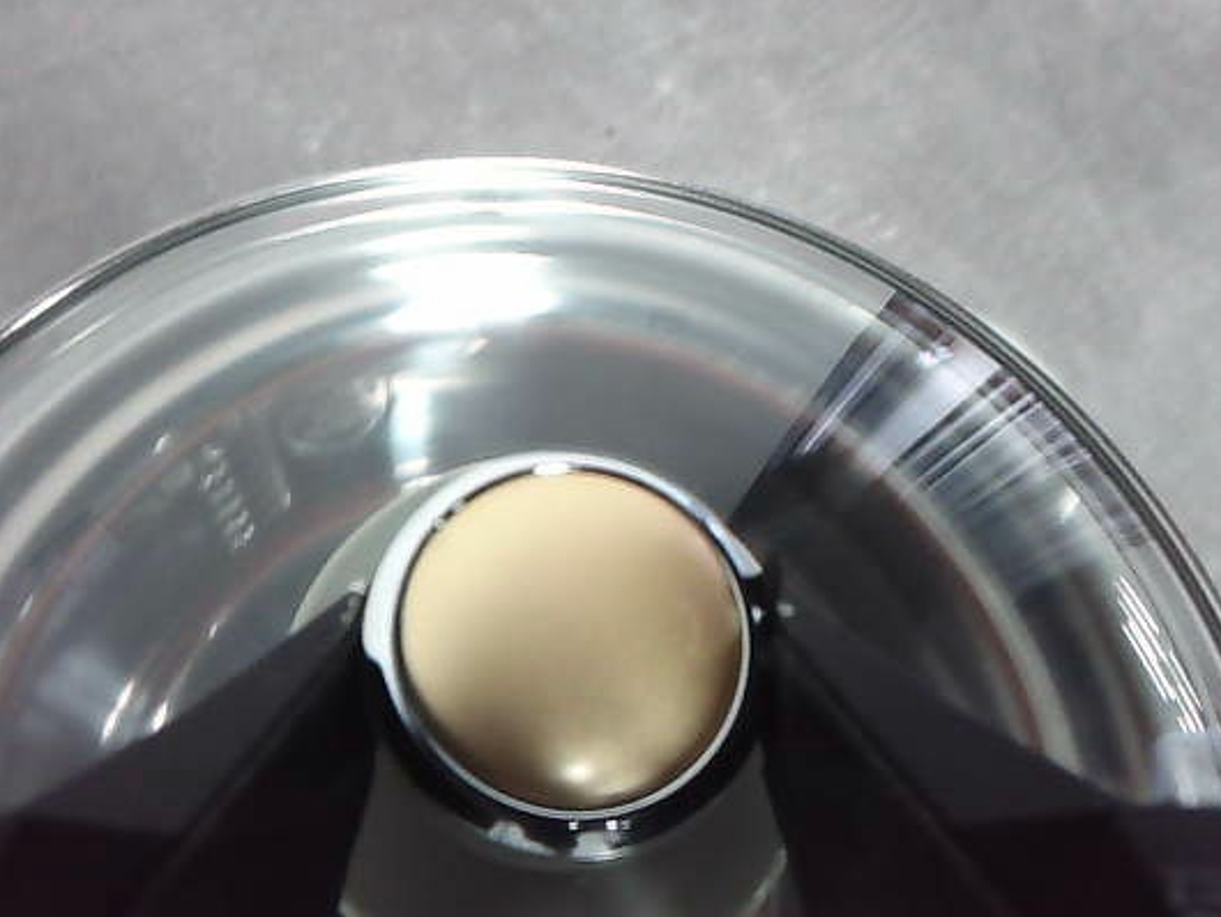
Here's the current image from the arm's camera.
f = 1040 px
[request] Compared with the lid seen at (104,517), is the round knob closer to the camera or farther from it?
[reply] Closer
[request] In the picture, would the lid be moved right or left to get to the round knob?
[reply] Right
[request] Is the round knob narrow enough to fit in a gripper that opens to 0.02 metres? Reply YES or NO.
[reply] NO
